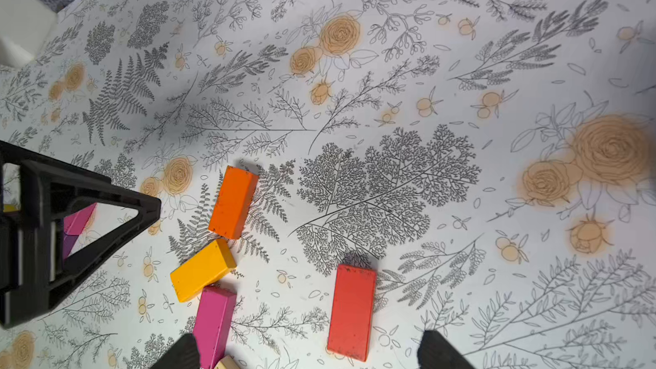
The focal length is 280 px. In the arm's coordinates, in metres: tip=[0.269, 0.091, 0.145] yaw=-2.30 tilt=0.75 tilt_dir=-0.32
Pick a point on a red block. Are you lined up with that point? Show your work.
Red block: at (354, 289)
Where the gripper would land if lowered vertically: (364, 297)
Offset right in the image ~ -0.007 m
Offset up in the image ~ 0.005 m
Image right, in the arm's axes = (cos(yaw), sin(yaw)) = (cos(-2.30), sin(-2.30)) = (-0.666, -0.746)
Image up, in the arm's axes = (-sin(yaw), cos(yaw)) = (0.746, -0.666)
Move = offset right * image right + offset up * image up = -0.007 * (-0.666, -0.746) + 0.005 * (0.746, -0.666) = (0.008, 0.002) m
New position = tip + move = (0.269, 0.091) + (0.008, 0.002) = (0.277, 0.093) m
Distance to move = sqrt(0.008**2 + 0.002**2) = 0.008 m
Lined up (within 0.02 m)? 0.008 < 0.02, so yes
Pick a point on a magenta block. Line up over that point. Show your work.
Magenta block: at (218, 299)
Where the gripper would land if lowered vertically: (364, 297)
Offset right in the image ~ -0.128 m
Offset up in the image ~ -0.010 m
Image right, in the arm's axes = (cos(yaw), sin(yaw)) = (cos(-2.30), sin(-2.30)) = (-0.666, -0.746)
Image up, in the arm's axes = (-sin(yaw), cos(yaw)) = (0.746, -0.666)
Move = offset right * image right + offset up * image up = -0.128 * (-0.666, -0.746) + (-0.010) * (0.746, -0.666) = (0.078, 0.102) m
New position = tip + move = (0.269, 0.091) + (0.078, 0.102) = (0.347, 0.193) m
Distance to move = sqrt(0.078**2 + 0.102**2) = 0.128 m
Lined up before the move (within 0.02 m)? 0.128 >= 0.02, so no
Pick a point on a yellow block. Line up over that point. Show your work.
Yellow block: at (207, 267)
Where the gripper would land if lowered vertically: (364, 297)
Offset right in the image ~ -0.142 m
Offset up in the image ~ 0.016 m
Image right, in the arm's axes = (cos(yaw), sin(yaw)) = (cos(-2.30), sin(-2.30)) = (-0.666, -0.746)
Image up, in the arm's axes = (-sin(yaw), cos(yaw)) = (0.746, -0.666)
Move = offset right * image right + offset up * image up = -0.142 * (-0.666, -0.746) + 0.016 * (0.746, -0.666) = (0.107, 0.095) m
New position = tip + move = (0.269, 0.091) + (0.107, 0.095) = (0.376, 0.186) m
Distance to move = sqrt(0.107**2 + 0.095**2) = 0.143 m
Lined up before the move (within 0.02 m)? 0.143 >= 0.02, so no
